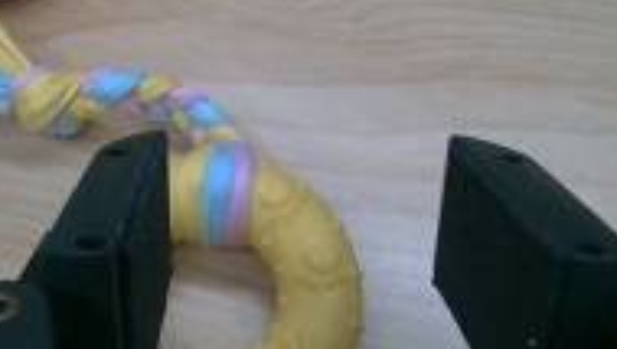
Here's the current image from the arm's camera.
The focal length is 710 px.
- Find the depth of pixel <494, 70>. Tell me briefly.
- The camera is separated from pixel <494, 70> by 20.6 centimeters.
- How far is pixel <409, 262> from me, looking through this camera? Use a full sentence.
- The distance from the camera to pixel <409, 262> comes out to 17.7 centimeters.
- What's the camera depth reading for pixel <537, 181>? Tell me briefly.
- Pixel <537, 181> lies at roughly 9.2 centimeters from the camera.
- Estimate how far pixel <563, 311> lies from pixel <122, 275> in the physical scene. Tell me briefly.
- Straight-line distance, pixel <122, 275> to pixel <563, 311>: 4.7 centimeters.
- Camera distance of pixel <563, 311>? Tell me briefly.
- The photo places pixel <563, 311> at a depth of 7.6 centimeters.
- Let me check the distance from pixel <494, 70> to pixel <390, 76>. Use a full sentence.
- The real-world distance between pixel <494, 70> and pixel <390, 76> is approximately 3.0 centimeters.
